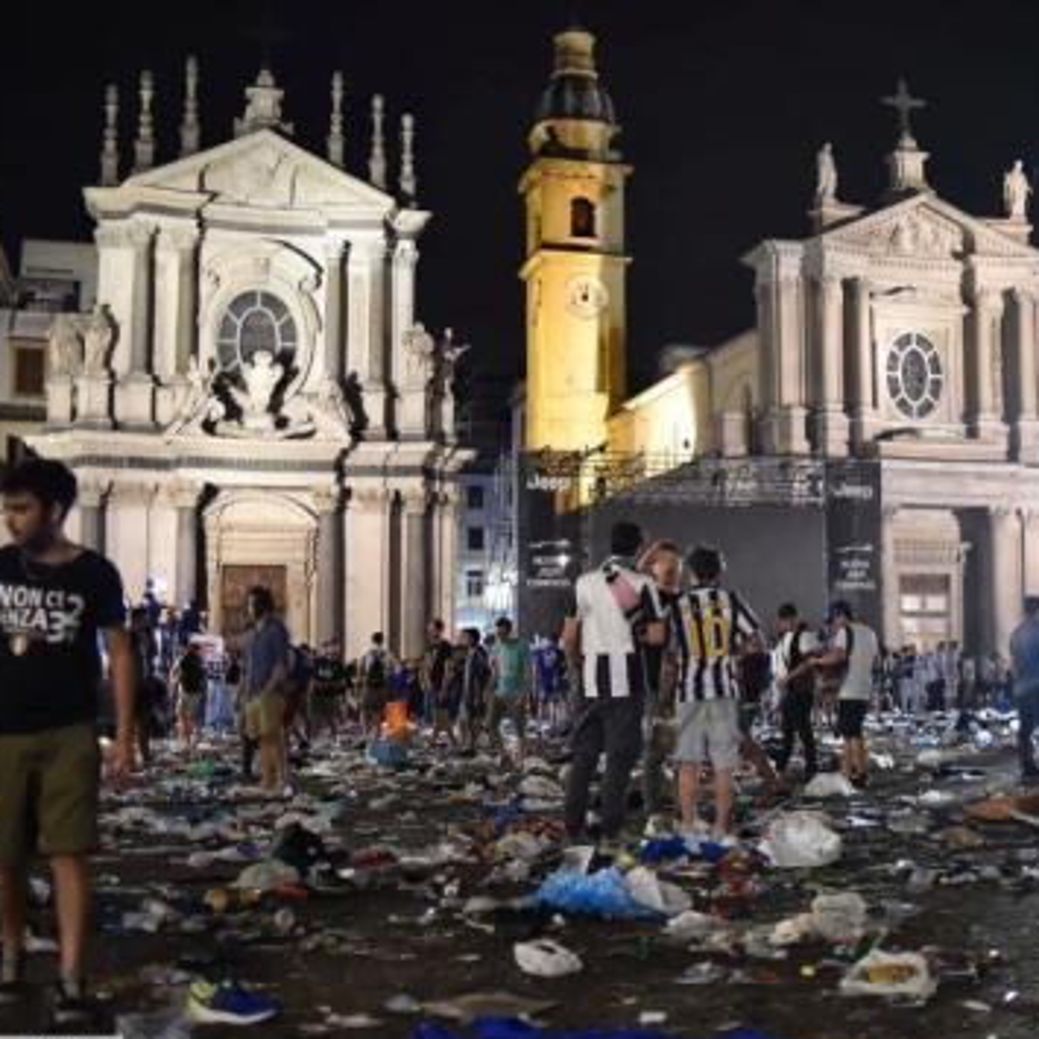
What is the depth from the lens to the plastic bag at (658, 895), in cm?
723.8
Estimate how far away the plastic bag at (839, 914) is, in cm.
664.1
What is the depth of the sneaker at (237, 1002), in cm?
516.0
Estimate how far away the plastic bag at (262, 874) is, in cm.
807.8
